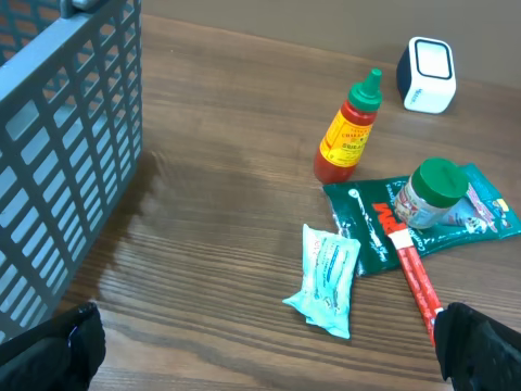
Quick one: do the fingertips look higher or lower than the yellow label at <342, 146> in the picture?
lower
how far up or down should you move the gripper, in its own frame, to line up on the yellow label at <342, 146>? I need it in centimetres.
down: 7.4 centimetres
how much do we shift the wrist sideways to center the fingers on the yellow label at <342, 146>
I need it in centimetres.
right: 8.9 centimetres
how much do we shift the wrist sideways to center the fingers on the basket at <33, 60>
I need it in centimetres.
left: 13.0 centimetres
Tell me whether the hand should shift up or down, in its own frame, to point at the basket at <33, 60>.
up
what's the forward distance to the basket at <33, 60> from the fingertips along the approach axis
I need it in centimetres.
13.1 centimetres
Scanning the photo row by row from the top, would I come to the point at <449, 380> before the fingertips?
no
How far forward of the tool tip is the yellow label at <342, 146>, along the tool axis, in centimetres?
38.0 centimetres
